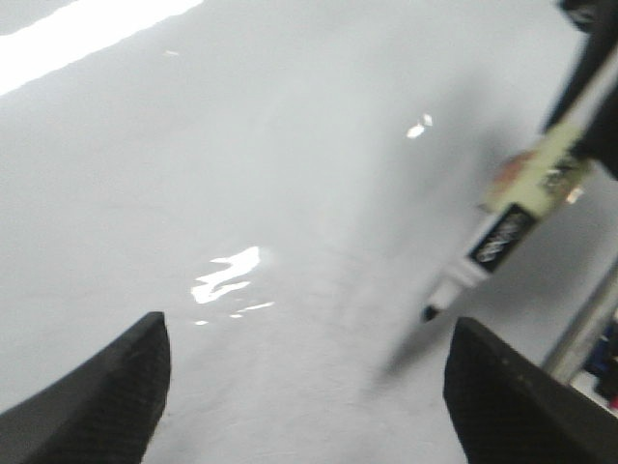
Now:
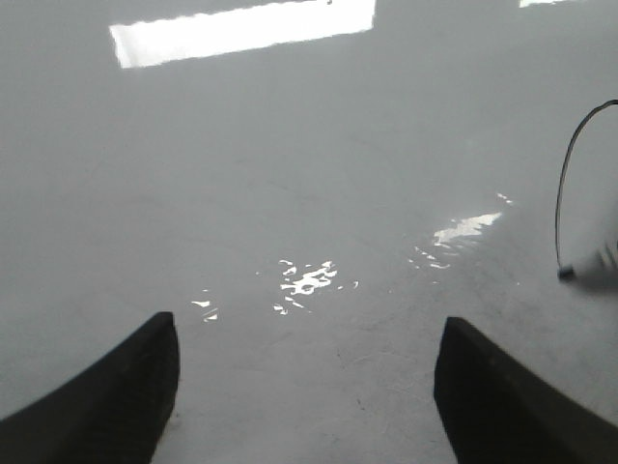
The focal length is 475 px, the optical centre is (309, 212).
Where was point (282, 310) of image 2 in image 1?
hidden
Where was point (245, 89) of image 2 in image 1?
out of view
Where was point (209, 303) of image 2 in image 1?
out of view
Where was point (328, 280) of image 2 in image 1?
hidden
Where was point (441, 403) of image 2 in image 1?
on the gripper
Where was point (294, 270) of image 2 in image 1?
hidden
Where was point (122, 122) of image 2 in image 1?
out of view
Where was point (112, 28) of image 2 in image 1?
out of view
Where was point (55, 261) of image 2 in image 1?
out of view
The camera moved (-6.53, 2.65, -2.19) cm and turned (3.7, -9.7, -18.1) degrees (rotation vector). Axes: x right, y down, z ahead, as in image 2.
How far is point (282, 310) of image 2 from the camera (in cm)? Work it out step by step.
Same point in image 1: hidden, so can't triangulate
Depth ~ 20.8 cm
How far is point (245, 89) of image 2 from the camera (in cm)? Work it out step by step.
Same point in image 1: out of view, so can't triangulate
Depth ~ 21.2 cm
